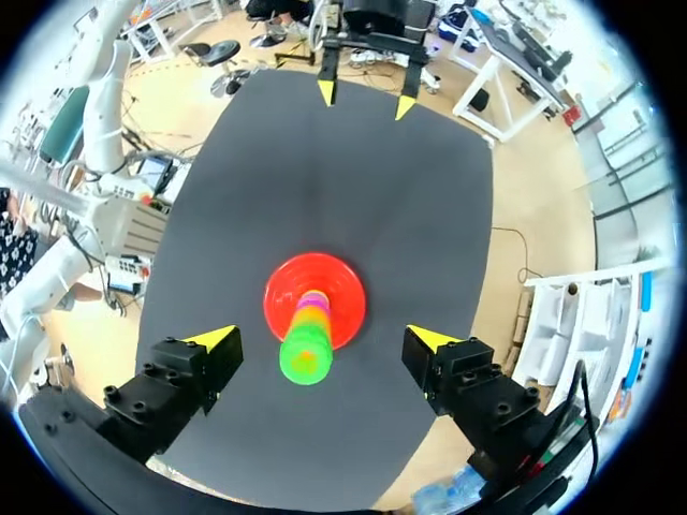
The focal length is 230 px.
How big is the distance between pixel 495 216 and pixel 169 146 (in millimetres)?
2281

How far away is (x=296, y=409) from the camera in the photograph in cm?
35.2

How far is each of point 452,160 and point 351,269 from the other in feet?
1.11

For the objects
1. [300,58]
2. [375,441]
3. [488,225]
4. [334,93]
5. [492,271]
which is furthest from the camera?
[300,58]

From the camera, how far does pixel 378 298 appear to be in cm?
38.5

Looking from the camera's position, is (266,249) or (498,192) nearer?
(266,249)

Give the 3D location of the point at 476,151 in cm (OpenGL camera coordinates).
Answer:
(35.6, 24.3, -43.5)

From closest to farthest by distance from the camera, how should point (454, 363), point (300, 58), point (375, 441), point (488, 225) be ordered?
point (454, 363)
point (375, 441)
point (488, 225)
point (300, 58)

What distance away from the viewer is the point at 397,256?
396mm

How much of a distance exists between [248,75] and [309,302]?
6.161 feet

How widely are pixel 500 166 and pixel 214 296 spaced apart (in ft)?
5.92

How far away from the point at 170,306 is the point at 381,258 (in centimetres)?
43.4

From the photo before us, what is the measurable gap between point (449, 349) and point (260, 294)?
1.162ft

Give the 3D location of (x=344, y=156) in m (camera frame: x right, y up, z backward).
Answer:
(0.026, 0.187, -0.421)

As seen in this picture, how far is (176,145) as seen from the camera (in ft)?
3.96

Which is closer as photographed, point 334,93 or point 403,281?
point 334,93

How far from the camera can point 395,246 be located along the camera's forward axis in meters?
0.40

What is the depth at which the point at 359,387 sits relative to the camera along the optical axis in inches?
14.22

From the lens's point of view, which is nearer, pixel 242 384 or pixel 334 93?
pixel 334 93

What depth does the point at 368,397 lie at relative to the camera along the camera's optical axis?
35.8 centimetres

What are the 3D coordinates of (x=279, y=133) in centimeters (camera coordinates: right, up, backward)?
(-10.8, 24.8, -42.6)

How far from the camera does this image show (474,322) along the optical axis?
1.06 metres

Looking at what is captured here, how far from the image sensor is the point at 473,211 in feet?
1.35
